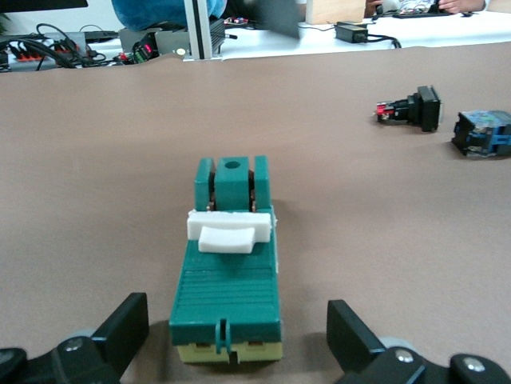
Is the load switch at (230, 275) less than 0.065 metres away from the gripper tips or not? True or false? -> true
